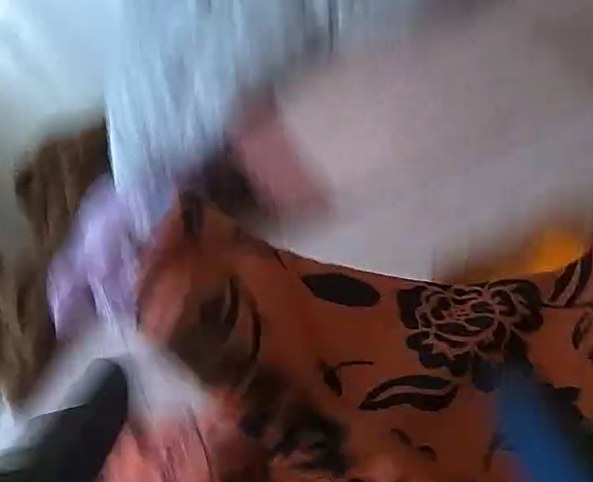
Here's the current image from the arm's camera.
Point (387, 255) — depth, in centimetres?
36.8cm
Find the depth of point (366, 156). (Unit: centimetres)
50.0cm
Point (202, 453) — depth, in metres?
0.284m
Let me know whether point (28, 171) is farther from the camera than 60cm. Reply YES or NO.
YES
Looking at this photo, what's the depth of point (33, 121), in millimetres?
969mm
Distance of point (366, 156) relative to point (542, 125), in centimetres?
18.8cm
